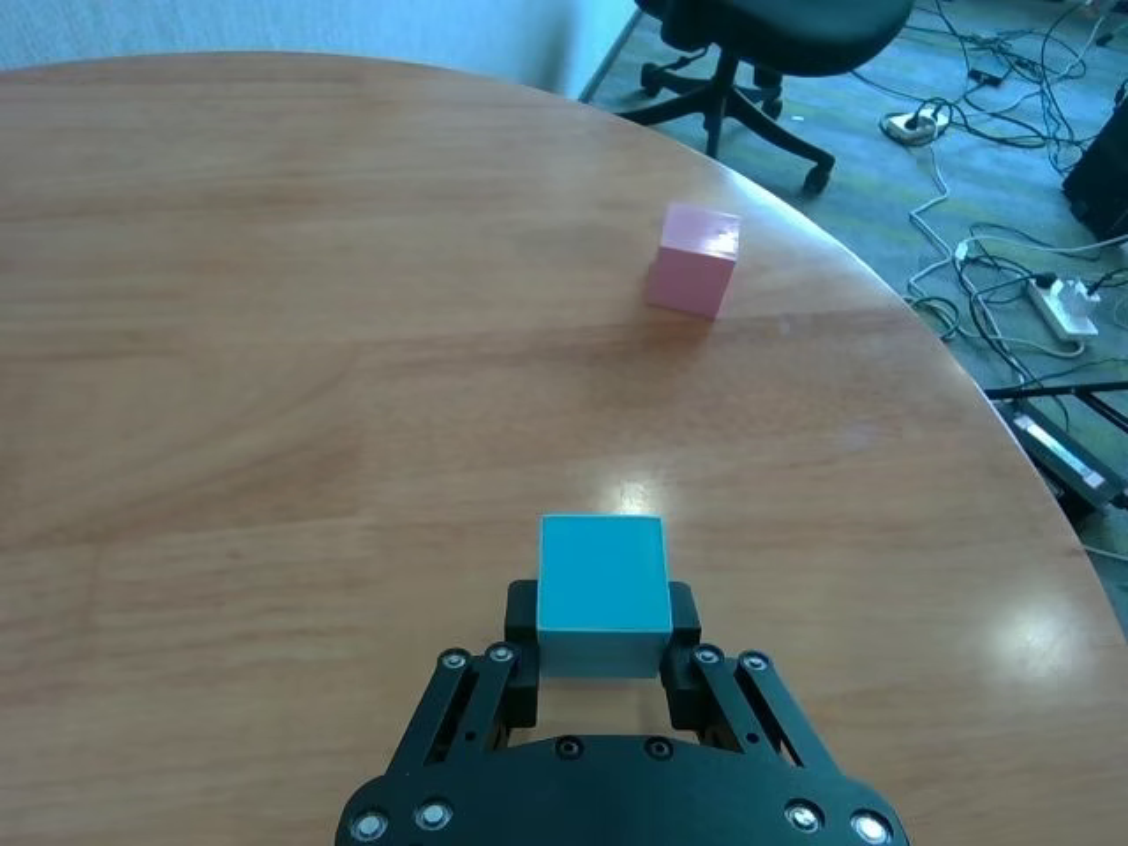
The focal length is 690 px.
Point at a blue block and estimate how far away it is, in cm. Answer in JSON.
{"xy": [605, 624], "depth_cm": 15.2}
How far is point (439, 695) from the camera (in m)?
0.135
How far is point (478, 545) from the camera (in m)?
0.213
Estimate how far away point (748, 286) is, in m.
0.299
